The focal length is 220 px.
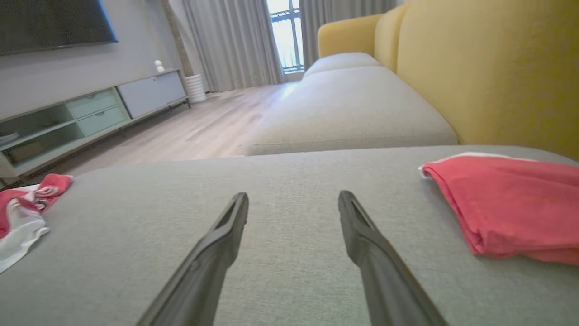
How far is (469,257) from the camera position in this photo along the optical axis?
19.1 centimetres

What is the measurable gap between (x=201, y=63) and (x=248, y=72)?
2.675ft

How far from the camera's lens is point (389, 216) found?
0.244 m

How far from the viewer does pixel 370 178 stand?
31.1 centimetres

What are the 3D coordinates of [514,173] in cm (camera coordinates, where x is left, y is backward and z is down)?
(-21.8, -20.8, -0.7)

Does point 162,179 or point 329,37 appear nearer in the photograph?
point 162,179

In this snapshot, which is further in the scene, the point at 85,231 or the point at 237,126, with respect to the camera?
the point at 237,126

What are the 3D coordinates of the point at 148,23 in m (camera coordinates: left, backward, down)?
(1.792, -2.735, -2.000)

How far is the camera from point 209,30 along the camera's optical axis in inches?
134.09

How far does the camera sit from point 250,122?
2.021 meters

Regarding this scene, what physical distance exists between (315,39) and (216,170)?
11.373 feet

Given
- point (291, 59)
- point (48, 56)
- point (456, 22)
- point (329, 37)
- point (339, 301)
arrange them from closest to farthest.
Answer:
point (339, 301) < point (456, 22) < point (48, 56) < point (329, 37) < point (291, 59)

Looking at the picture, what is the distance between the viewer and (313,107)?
72.0 centimetres

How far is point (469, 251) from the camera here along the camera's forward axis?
19.6cm

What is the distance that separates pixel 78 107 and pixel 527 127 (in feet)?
8.416

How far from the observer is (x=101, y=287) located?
0.224 m

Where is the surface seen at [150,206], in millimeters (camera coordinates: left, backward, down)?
(210, -332, 39)

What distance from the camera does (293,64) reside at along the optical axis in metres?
3.568

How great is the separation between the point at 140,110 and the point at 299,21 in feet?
8.224

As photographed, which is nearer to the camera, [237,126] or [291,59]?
[237,126]

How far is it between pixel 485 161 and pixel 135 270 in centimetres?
39.7

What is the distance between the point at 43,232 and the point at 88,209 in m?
0.064

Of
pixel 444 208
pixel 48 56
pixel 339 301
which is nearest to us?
pixel 339 301
